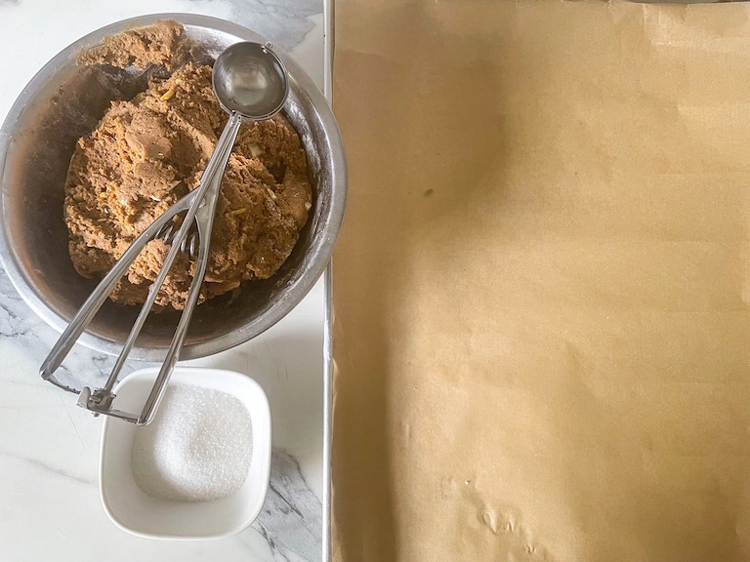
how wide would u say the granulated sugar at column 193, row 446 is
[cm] 7.0 cm
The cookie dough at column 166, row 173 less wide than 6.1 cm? No
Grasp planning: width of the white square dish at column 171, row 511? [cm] 11.3 cm
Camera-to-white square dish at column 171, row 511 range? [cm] 49.3 cm
